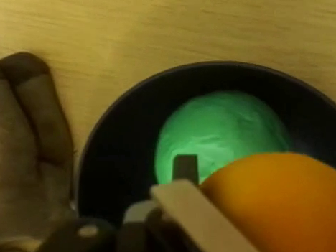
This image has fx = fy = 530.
Of the two, point [26, 219] and point [192, 125], which one is farther back?
point [26, 219]
what's the real distance point [41, 177] to the round green ball seen at [223, 127]
Measure in inches.
approx. 5.3 inches
Report the depth value at point [141, 185]. Measure in inches.
approx. 13.1 inches
Depth estimate for the round green ball seen at [223, 127], please. Measure in inches.
approx. 10.6 inches
delta depth point [287, 88] vs point [136, 243] in inches?
approx. 6.4 inches
Need depth of point [303, 174] from the camera. Measure in inches.
approx. 5.5 inches
